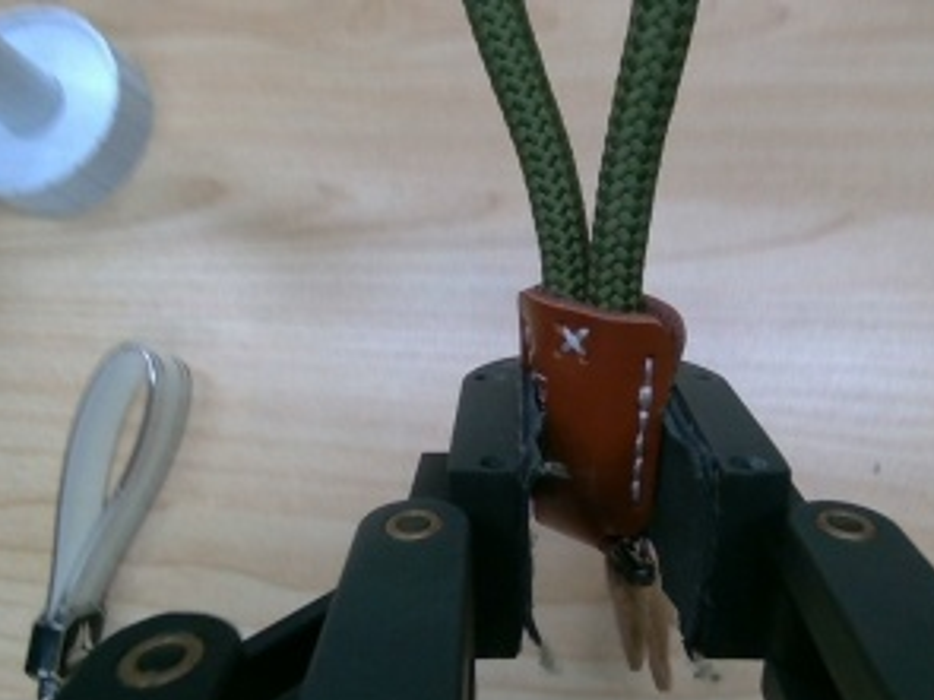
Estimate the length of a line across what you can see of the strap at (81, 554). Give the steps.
Physical span: about 9.0 cm
Endpoints: (36, 678), (154, 354)
Apparent span = sqrt((154 - 36)^2 + (678 - 354)^2) = 345 px
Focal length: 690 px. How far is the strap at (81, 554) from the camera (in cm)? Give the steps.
Depth = focal length * physical span / apparent span = 690 * 9.0 / 345 = 18.0 cm
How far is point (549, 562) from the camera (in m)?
0.18
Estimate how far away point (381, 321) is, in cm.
19.6
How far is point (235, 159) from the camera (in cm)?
20.8
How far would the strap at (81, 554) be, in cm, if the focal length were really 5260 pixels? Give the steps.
Depth = focal length * physical span / apparent span = 5260 * 9.0 / 345 = 137.2 cm
